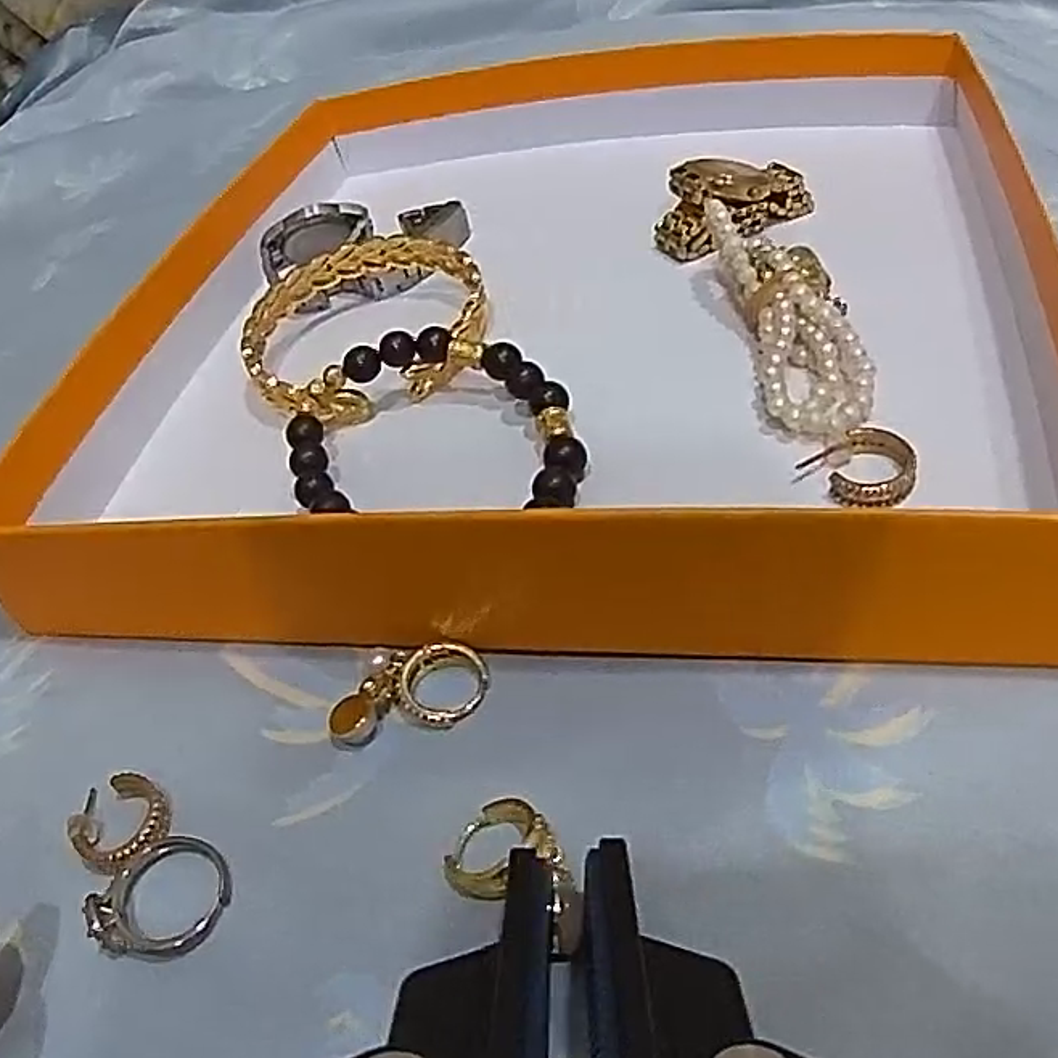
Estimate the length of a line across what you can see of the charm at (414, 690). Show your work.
Physical span ~ 2.6 cm
Edges: (332, 706), (490, 676)
Span in the image = sqrt((490 - 332)**2 + (706 - 676)**2) = 161 px
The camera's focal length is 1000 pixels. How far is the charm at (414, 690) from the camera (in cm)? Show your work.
Distance = focal length * physical span / span in the image = 1000 * 2.6 / 161 = 16.1 cm
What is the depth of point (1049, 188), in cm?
22.7
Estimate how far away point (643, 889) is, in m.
0.131
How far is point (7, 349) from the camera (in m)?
0.297
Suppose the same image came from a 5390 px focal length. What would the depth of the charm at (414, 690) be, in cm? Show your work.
Distance = focal length * physical span / span in the image = 5390 * 2.6 / 161 = 87.0 cm
